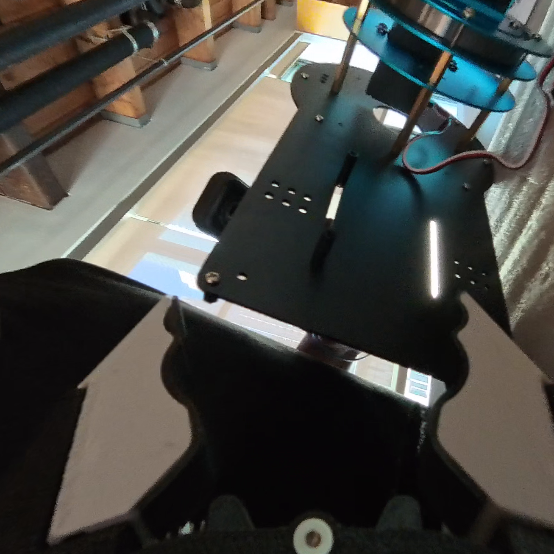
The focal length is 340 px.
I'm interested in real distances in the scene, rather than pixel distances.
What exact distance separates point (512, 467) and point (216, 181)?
0.233m

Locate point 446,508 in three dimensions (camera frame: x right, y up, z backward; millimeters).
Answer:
(34, -47, -60)

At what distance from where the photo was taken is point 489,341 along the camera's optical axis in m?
0.091

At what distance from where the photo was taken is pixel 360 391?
26.1 centimetres

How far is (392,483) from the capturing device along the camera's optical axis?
0.207m

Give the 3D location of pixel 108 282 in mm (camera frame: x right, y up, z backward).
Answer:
(-138, -8, -310)

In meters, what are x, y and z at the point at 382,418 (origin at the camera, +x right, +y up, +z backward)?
(0.082, -0.109, -0.241)

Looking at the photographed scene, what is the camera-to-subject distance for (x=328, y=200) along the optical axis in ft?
0.541

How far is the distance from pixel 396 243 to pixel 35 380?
0.228 m

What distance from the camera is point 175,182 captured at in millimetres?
2702

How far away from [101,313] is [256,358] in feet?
0.390

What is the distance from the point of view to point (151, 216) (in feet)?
8.114

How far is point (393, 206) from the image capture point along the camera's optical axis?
0.580 ft

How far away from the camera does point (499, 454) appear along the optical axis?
5.9 cm

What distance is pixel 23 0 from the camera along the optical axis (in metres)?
2.375
